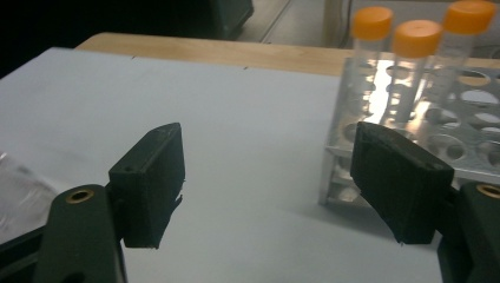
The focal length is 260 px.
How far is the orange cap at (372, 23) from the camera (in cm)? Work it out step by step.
Physical size ≈ 2.0 cm
Endpoints: (353, 23), (390, 23)
Size in pixels = 390 − 353 = 37 px
Distance = focal length × physical size ÷ size in pixels = 260 × 2.0 ÷ 37 = 14.1 cm
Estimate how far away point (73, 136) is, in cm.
30.4
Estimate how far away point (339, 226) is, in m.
0.20
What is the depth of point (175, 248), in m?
0.20
